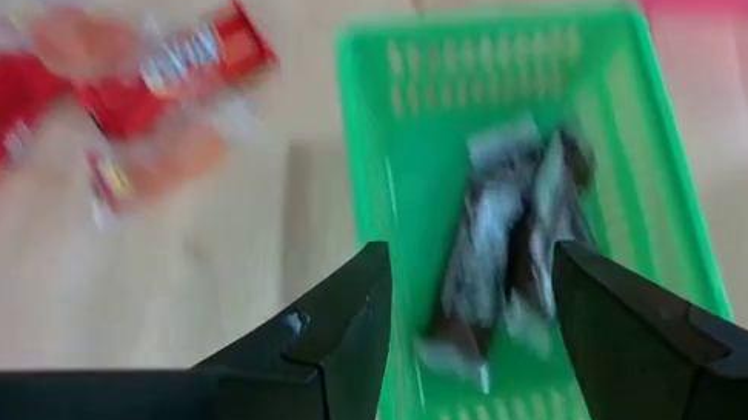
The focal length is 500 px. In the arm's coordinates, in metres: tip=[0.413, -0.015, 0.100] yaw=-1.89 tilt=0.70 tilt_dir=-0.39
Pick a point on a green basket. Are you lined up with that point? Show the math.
Green basket: at (448, 76)
Where the gripper would land, going straight down: (453, 308)
Gap right in the image ≈ -0.002 m
Gap up in the image ≈ 0.089 m
Image right, in the arm's axes = (cos(yaw), sin(yaw)) = (cos(-1.89), sin(-1.89)) = (-0.314, -0.949)
Image up, in the arm's axes = (-sin(yaw), cos(yaw)) = (0.949, -0.314)
Move = gap right × image right + gap up × image up = -0.002 × (-0.314, -0.949) + 0.089 × (0.949, -0.314) = (0.085, -0.026) m
Goal = tip + move = (0.413, -0.015) + (0.085, -0.026) = (0.498, -0.041) m
Distance to move = √(0.085² + (-0.026)²) = 0.089 m
Lined up (within 0.02 m)? 0.089 ≥ 0.02, so no
